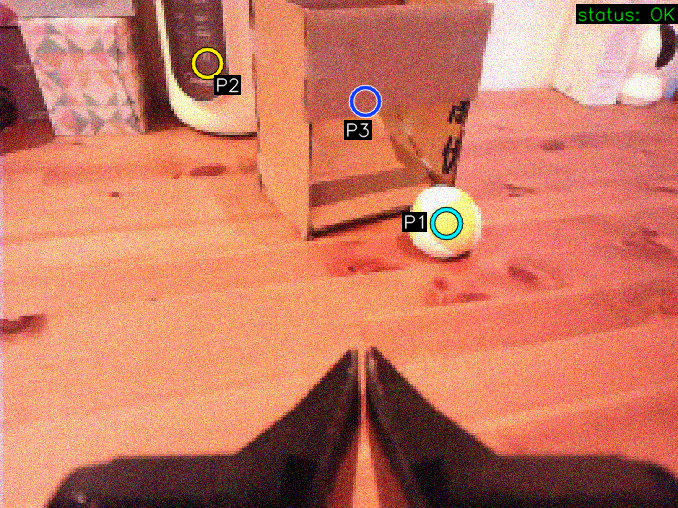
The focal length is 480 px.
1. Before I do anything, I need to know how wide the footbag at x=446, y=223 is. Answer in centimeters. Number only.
5.5
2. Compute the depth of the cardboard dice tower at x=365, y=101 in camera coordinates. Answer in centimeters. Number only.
36.2
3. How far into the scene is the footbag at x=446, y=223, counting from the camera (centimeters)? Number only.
36.6
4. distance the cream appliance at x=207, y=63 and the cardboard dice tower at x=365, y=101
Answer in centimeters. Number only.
22.8
